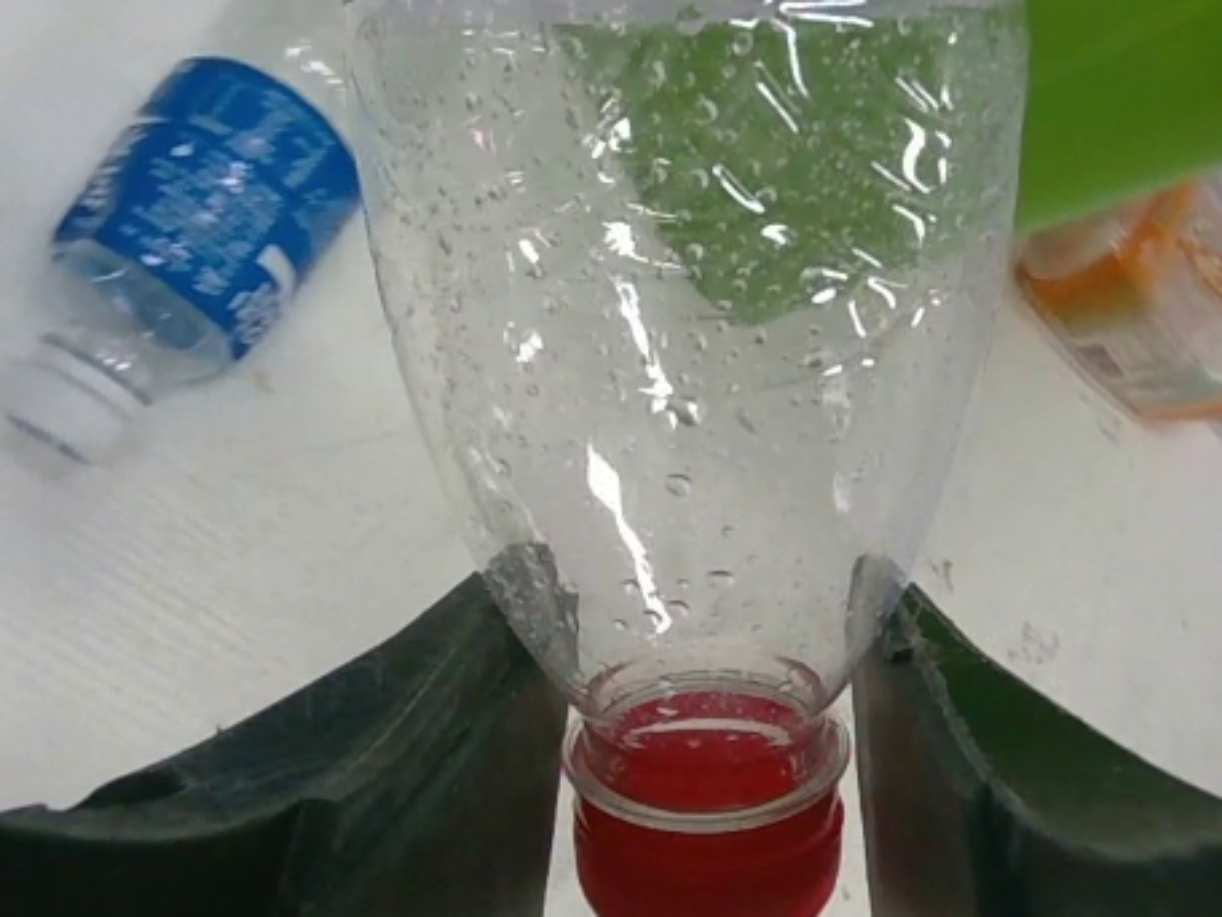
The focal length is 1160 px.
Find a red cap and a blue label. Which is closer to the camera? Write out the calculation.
Red cap: at (706, 803), depth ~ 11.0 cm
Blue label: at (218, 199), depth ~ 31.6 cm
Depths: 11.0 < 31.6
Closer to the camera: red cap
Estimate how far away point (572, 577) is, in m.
0.110
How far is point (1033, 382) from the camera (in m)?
0.602
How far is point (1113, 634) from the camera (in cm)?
60.0
